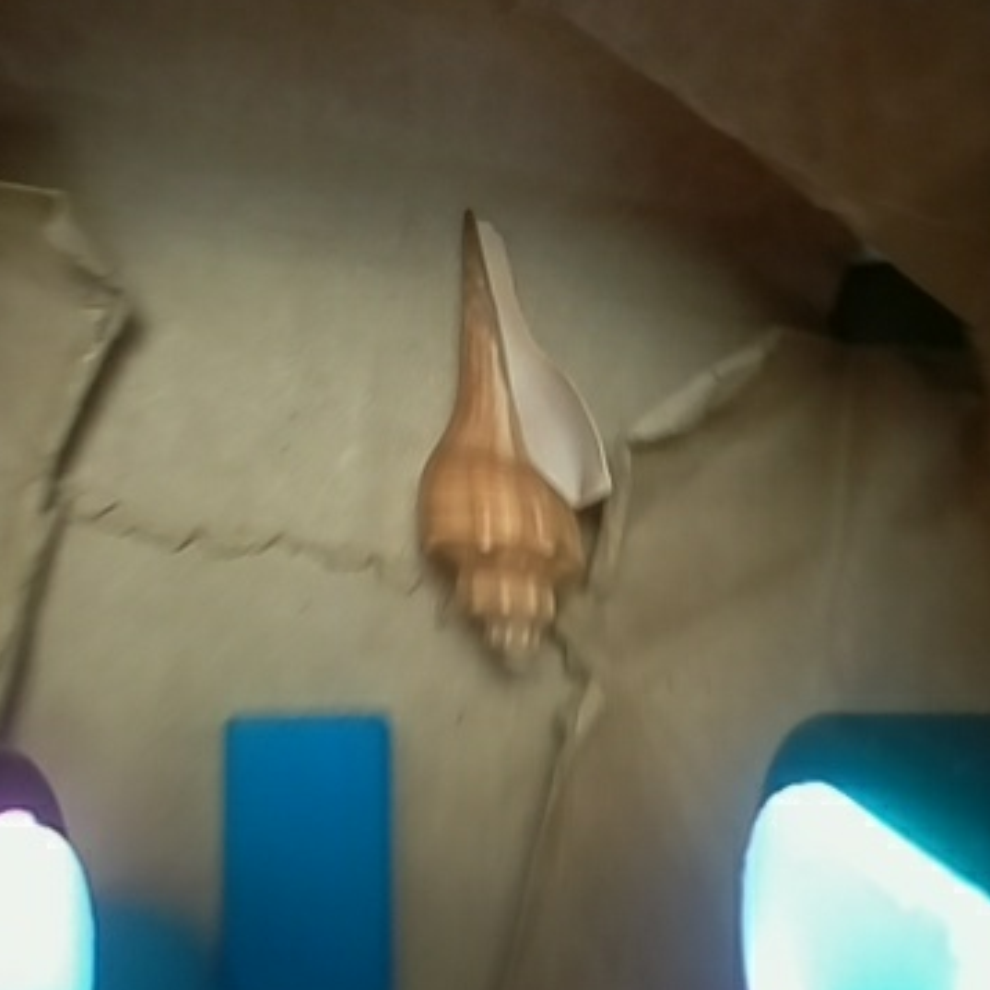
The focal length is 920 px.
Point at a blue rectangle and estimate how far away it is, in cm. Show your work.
Position in the image: (308, 778)
Edges: (225, 900), (391, 900)
Size in pixels = 391 − 225 = 166 px
Actual size ≈ 2.9 cm
Depth = focal length × actual size ÷ size in pixels = 920 × 2.9 ÷ 166 = 16.1 cm
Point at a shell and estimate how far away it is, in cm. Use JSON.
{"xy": [493, 521], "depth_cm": 15.1}
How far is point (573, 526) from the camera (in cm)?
15.7
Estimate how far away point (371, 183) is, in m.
0.182
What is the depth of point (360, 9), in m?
0.156
